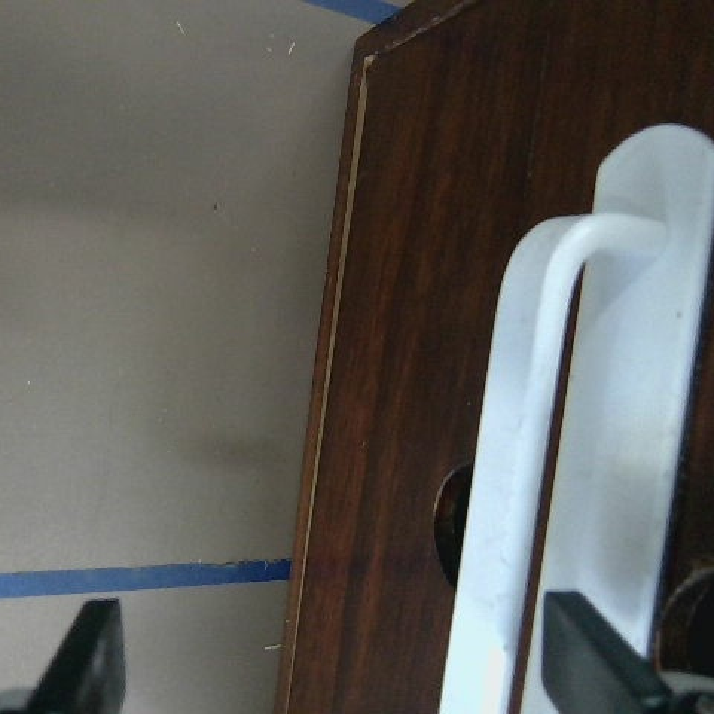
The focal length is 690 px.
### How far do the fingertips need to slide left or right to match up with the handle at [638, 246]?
My estimate is 0.062 meters to the right.

